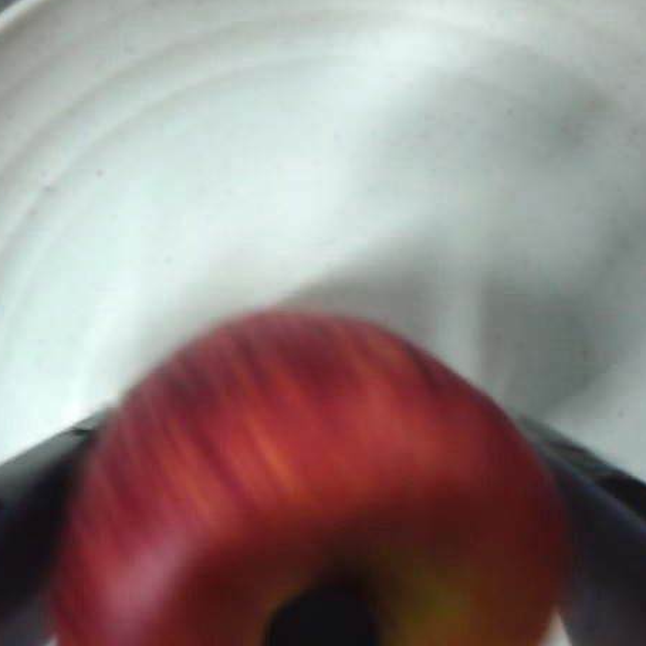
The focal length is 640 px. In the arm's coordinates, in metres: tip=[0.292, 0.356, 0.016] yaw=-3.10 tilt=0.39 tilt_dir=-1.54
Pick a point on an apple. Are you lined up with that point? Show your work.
Apple: pixel (314, 491)
Spot straight below the gripper: (310, 426)
Error right in the image ≈ 0.000 m
Error up in the image ≈ 0.003 m
Image right, in the arm's axes = (cos(yaw), sin(yaw)) = (cos(-3.10), sin(-3.10)) = (-0.999, -0.042)
Image up, in the arm's axes = (-sin(yaw), cos(yaw)) = (0.042, -0.999)
Move = error right × image right + error up × image up = 0.000 × (-0.999, -0.042) + 0.003 × (0.042, -0.999) = (0.000, -0.003) m
Goal = tip + move = (0.292, 0.356) + (0.000, -0.003) = (0.292, 0.353) m
Length of the move = √(0.000² + (-0.003)²) = 0.003 m
Lined up (within 0.02 m)? 0.003 < 0.02, so yes
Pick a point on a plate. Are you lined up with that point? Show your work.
Plate: pixel (131, 178)
Spot straight below the gripper: (310, 426)
Error right in the image ≈ -0.034 m
Error up in the image ≈ 0.048 m
Image right, in the arm's axes = (cos(yaw), sin(yaw)) = (cos(-3.10), sin(-3.10)) = (-0.999, -0.042)
Image up, in the arm's axes = (-sin(yaw), cos(yaw)) = (0.042, -0.999)
Move = error right × image right + error up × image up = -0.034 × (-0.999, -0.042) + 0.048 × (0.042, -0.999) = (0.036, -0.047) m
Goal = tip + move = (0.292, 0.356) + (0.036, -0.047) = (0.328, 0.309) m
Length of the move = √(0.036² + (-0.047)²) = 0.059 m
Lined up (within 0.02 m)? 0.059 ≥ 0.02, so no
